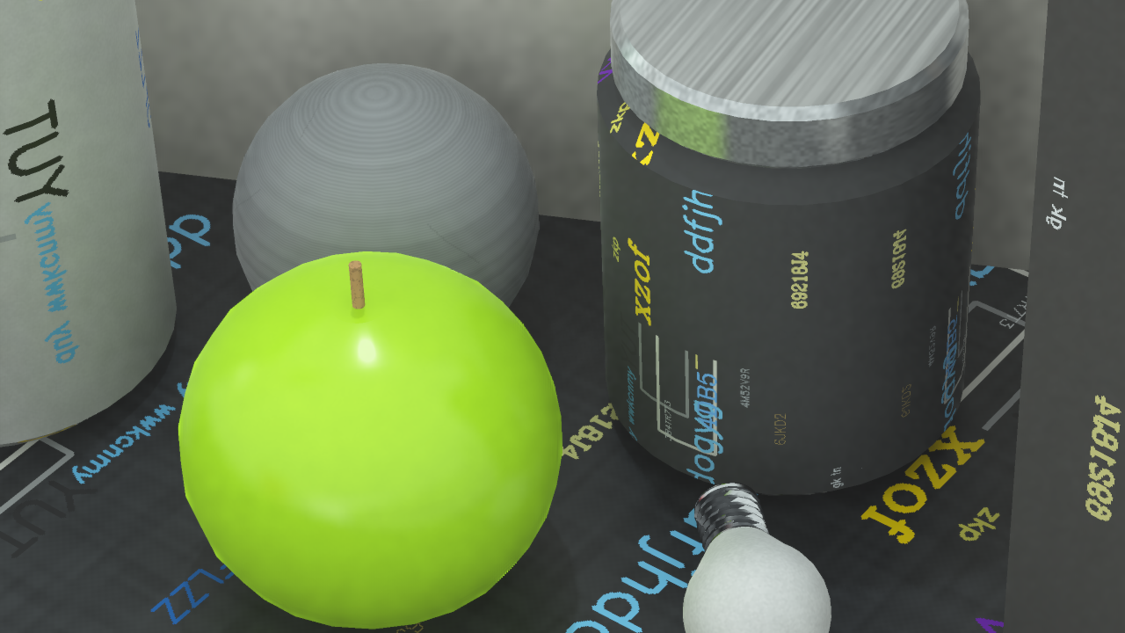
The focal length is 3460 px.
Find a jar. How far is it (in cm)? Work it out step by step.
Location: (787, 233)
Opposite edges: (601, 247), (971, 247)
Span in the image = 971 - 601 = 370 px
Physical span ≈ 7.6 cm
Distance from the camera = focal length × physical span / span in the image = 3460 × 7.6 / 370 = 71.1 cm
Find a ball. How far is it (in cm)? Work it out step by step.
Location: (388, 178)
Opposite edges: (239, 172), (536, 190)
Span in the image = √((536 - 239)² + (190 - 172)²) = 298 px
Physical span ≈ 6.4 cm
Distance from the camera = focal length × physical span / span in the image = 3460 × 6.4 / 298 = 74.3 cm
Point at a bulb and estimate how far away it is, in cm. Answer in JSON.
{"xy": [750, 572], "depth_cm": 67.4}
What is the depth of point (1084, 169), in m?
0.609
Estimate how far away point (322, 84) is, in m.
0.742
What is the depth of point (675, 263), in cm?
69.4
